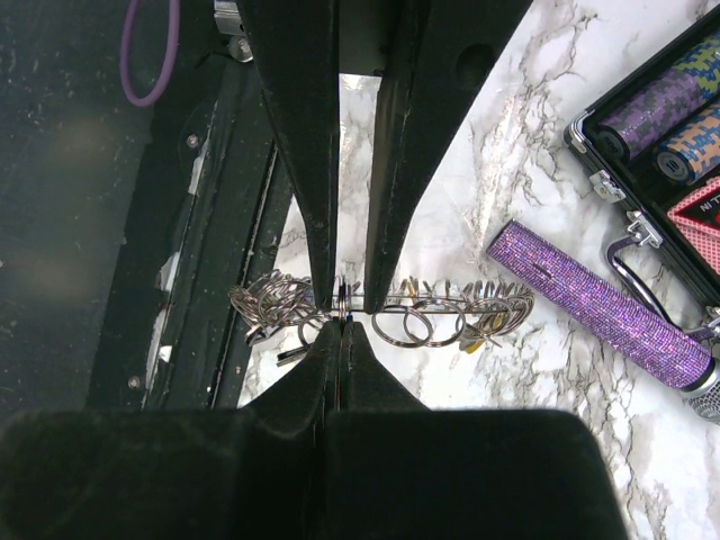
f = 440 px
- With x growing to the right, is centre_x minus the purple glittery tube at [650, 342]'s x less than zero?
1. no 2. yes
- 2
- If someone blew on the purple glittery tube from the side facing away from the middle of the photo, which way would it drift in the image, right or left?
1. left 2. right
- 1
